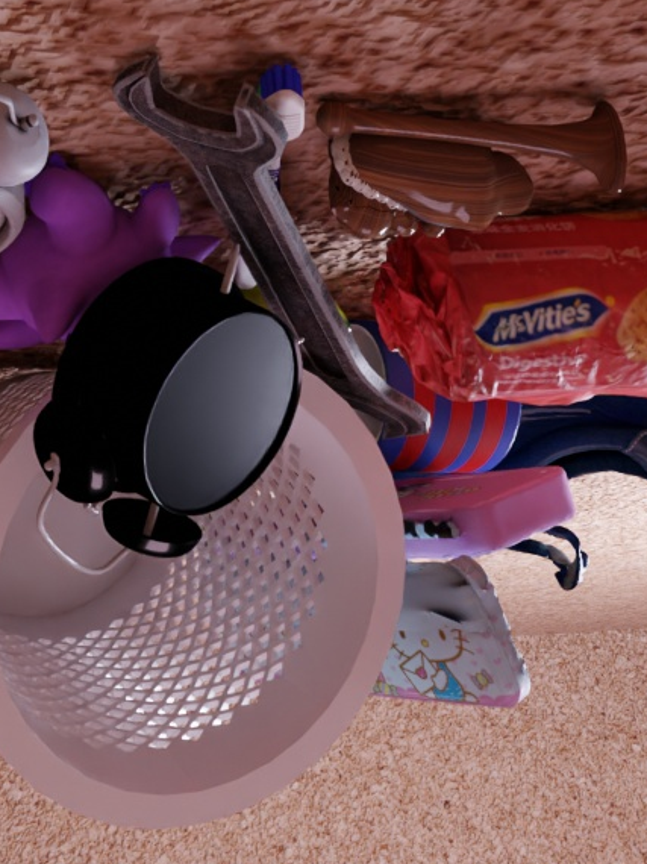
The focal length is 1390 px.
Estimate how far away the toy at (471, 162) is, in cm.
47.1
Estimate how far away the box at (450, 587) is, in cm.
68.1
